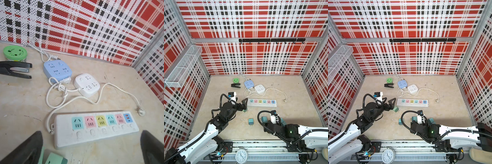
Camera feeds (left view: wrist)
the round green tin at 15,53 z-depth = 34.9 cm
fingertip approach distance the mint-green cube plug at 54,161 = 6.2 cm
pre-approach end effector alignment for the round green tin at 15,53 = left 26.1 cm, up 0.8 cm
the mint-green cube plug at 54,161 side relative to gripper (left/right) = left
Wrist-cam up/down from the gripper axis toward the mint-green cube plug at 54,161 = down
